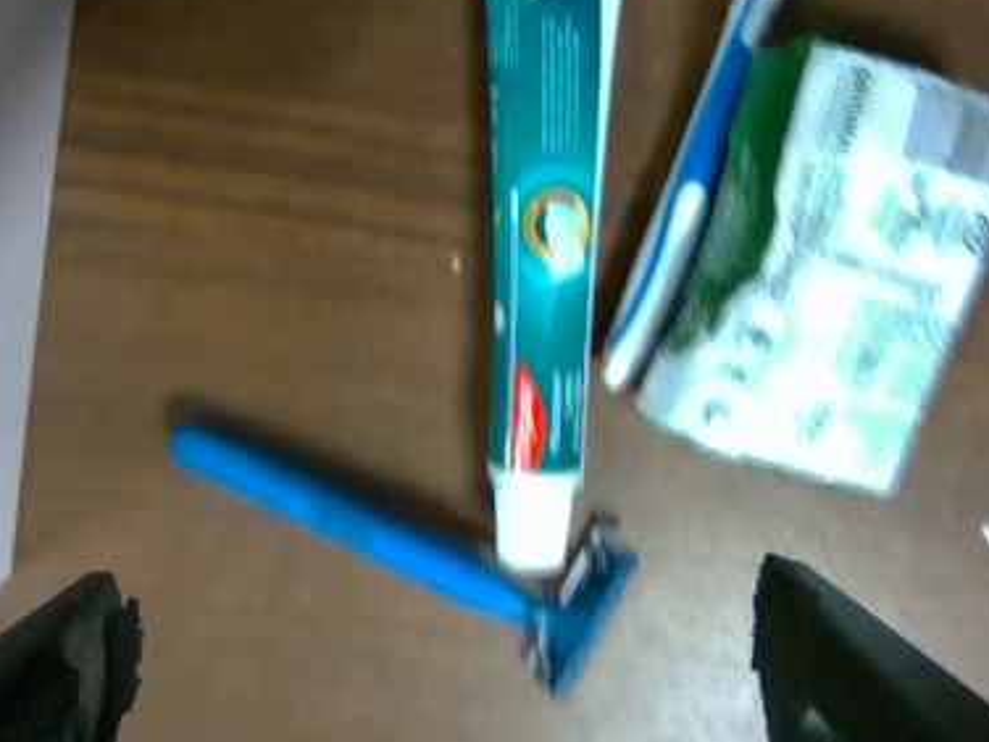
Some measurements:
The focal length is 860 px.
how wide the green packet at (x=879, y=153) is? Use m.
0.054 metres
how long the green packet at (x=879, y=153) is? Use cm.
8.4 centimetres
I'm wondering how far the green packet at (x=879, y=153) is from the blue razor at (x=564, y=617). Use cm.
12.6 centimetres
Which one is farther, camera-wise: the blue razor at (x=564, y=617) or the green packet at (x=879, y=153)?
the blue razor
